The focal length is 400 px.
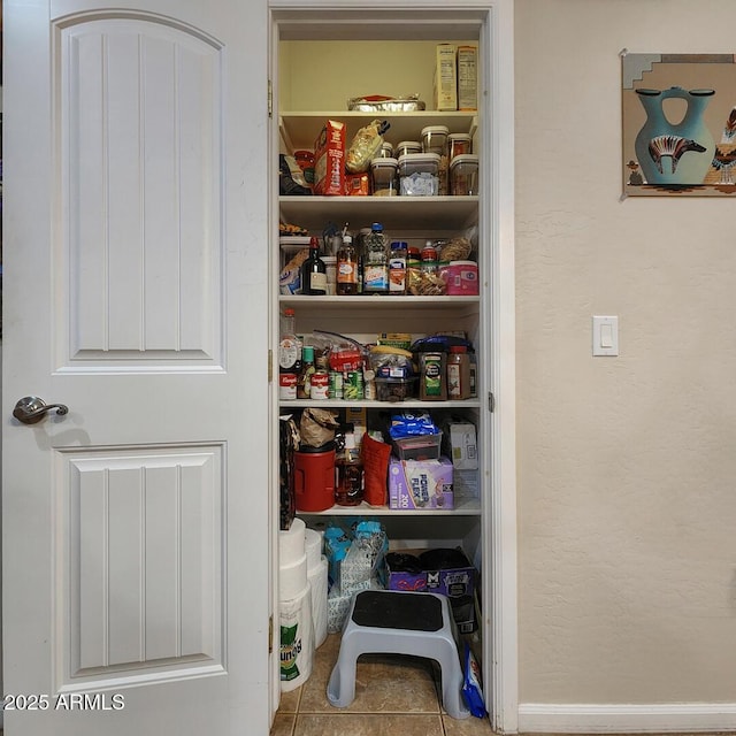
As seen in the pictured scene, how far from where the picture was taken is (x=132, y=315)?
1.04 metres

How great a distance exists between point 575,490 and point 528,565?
260mm

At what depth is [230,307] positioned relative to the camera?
42.2 inches

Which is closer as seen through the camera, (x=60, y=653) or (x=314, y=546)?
(x=60, y=653)

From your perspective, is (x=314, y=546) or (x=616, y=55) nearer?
(x=616, y=55)

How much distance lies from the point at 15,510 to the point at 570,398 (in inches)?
59.3

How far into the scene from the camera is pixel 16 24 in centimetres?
100

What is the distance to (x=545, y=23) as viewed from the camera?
3.79 feet

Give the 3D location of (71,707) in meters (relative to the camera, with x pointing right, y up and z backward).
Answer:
(-0.75, -0.86, -1.02)

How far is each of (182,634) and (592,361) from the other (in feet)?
4.48

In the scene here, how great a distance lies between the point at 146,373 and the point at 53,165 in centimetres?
57

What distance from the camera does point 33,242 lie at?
3.29 feet

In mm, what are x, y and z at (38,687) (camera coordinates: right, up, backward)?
(-829, -803, -1013)

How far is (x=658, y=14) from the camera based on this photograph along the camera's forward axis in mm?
1151

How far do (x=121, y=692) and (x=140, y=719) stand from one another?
0.29 feet

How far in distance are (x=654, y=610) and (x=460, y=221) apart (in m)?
1.54

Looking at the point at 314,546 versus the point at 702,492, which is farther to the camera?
the point at 314,546

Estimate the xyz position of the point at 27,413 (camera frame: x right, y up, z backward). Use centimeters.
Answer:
(-83, -11, -98)

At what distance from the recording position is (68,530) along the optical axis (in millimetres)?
1030

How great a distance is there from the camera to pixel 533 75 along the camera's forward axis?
3.81ft

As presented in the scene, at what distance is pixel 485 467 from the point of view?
3.97 feet
